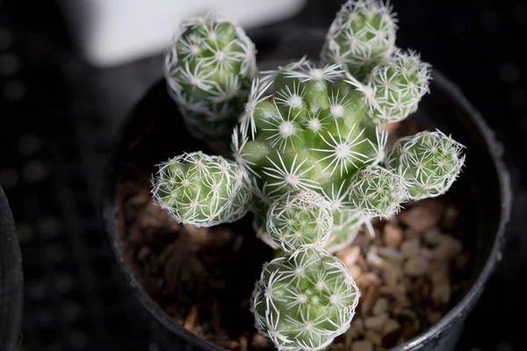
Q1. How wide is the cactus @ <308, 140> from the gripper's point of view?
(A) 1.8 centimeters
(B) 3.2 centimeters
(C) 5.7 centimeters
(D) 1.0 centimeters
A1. (B)

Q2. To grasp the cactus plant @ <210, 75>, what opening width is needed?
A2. 1.7 centimeters

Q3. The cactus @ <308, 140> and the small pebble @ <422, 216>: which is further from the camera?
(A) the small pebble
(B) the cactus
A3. (A)

